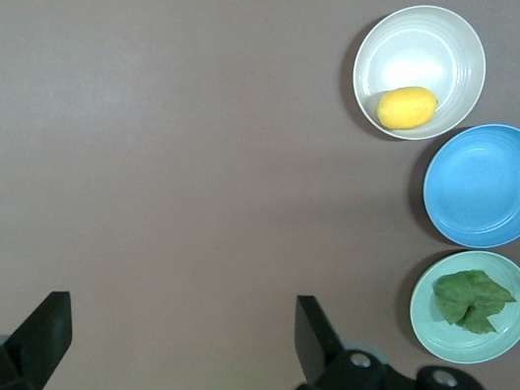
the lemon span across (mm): 79
